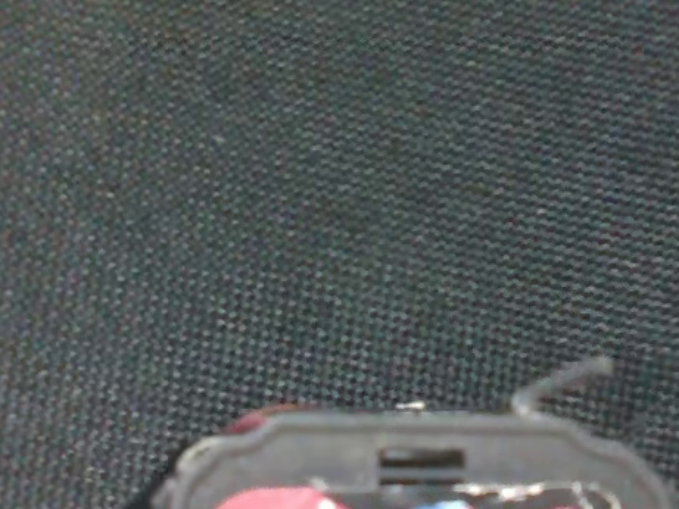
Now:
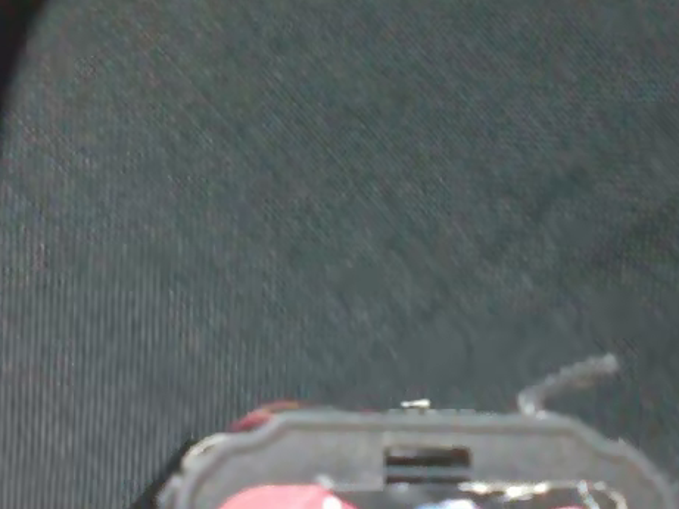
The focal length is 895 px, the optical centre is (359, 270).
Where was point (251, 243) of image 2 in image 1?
[160, 403]
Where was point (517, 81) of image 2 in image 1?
[637, 185]
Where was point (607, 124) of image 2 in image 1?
out of view
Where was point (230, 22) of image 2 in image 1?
[175, 27]
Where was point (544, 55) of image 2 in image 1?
out of view
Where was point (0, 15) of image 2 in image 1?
out of view
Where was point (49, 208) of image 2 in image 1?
out of view
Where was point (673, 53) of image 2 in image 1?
out of view
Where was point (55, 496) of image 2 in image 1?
out of view
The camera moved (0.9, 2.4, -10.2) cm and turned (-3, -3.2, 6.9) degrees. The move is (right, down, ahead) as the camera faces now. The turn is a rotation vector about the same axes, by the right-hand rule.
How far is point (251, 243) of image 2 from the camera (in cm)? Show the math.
In image 1: (160, 403)
Lens distortion: small
Without the rotation = (160, 403) rotated by (3, 3.2, -6.9) degrees = (227, 374)
Parallax in y = 374 - 243 = 131 px
Pixels from centre = 374 - 270 = 104 px
Depth = (focal length * move down - pixels from centre * move ahead) / parallax = (895 * 2.4 - 104 * (-10.2)) / 131 = (2148 - (-1060.8)) / 131 = 3208.8 / 131 = 24.5 cm
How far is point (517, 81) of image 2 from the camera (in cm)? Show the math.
In image 1: (637, 185)
Lens distortion: small
Without the rotation = (637, 185) rotated by (3, 3.2, -6.9) degrees = (680, 99)
Parallax in x = 680 - 517 = 163 px
Pixels from centre = 680 - 359 = 321 px
Depth = (focal length * move right - pixels from centre * move ahead) / parallax = (895 * 0.9 - 321 * (-10.2)) / 163 = (805.5 - (-3274.2)) / 163 = 4079.7 / 163 = 25.0 cm
